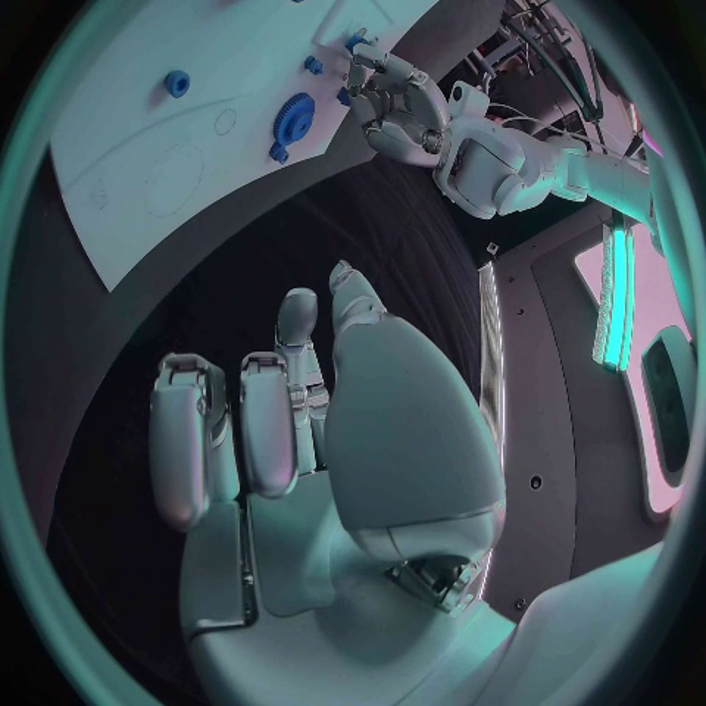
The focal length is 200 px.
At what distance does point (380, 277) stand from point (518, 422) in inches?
51.89

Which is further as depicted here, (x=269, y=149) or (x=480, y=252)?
(x=480, y=252)

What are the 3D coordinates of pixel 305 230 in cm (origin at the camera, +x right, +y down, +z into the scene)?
(-14.8, -34.2, 63.5)

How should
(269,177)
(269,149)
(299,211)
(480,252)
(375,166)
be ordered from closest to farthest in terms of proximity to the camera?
(269,149), (269,177), (299,211), (375,166), (480,252)

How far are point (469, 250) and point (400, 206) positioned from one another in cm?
199.1

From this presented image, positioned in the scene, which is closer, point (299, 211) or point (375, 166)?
point (299, 211)

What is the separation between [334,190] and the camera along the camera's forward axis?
2.627 feet

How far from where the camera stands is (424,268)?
118.3cm

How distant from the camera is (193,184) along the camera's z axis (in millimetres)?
134

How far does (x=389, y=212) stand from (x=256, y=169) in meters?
1.068

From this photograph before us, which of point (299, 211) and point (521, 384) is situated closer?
point (299, 211)

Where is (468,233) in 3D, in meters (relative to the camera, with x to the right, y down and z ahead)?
(1.783, -1.408, 2.416)

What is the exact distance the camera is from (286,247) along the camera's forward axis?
0.568m

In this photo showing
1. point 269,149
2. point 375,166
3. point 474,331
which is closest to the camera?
point 269,149

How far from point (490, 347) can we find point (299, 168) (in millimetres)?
1964

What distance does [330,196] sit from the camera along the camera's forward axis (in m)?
0.768

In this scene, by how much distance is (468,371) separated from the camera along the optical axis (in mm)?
1273

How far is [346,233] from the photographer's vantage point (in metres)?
0.774

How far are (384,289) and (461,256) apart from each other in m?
1.754

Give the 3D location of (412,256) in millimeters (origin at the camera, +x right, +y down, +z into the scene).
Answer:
(393, -463, 1112)

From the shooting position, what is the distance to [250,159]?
0.182m

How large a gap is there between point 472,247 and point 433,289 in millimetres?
2085

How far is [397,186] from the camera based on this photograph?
1.326 meters
